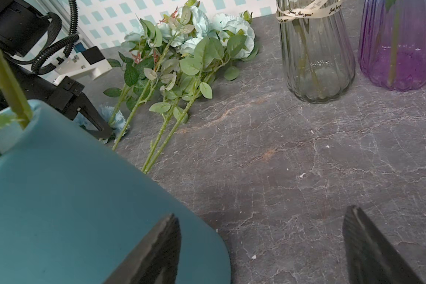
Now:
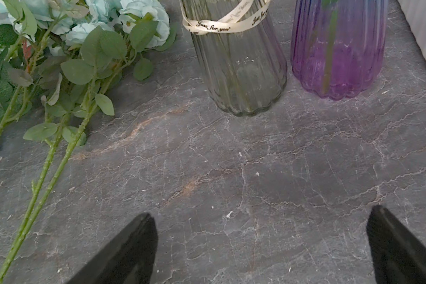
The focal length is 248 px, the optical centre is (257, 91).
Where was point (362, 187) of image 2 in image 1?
out of view
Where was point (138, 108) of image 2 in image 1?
[227, 99]
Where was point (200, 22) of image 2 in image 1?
[291, 10]
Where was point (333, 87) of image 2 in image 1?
[399, 81]
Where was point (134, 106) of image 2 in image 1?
[224, 98]
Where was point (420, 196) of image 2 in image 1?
out of view
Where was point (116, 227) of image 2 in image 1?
[208, 179]
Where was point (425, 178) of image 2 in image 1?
out of view
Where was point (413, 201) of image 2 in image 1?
out of view
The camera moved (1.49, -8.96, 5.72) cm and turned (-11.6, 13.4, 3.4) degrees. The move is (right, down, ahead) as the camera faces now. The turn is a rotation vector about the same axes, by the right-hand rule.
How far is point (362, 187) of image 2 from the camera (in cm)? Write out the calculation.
Match in image 1: out of view, so can't triangulate
Depth by eye ≈ 25.0 cm
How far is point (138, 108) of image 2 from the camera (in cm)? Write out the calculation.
Match in image 1: (227, 99)
Lens distortion: small
With the camera's turn undone = (227, 99) rotated by (11.6, -13.4, -3.4) degrees = (163, 51)
Parallax in y = 51 − 108 = -57 px
Pixels from centre = 51 − 91 = -40 px
Depth = (focal length × move down − pixels from centre × move ahead) ÷ parallax = (248 × (-8.96) − (-40) × 5.72) ÷ (-57) = (-2222.08 − (-228.8)) ÷ (-57) = -1993.28 ÷ (-57) = 35.0 cm
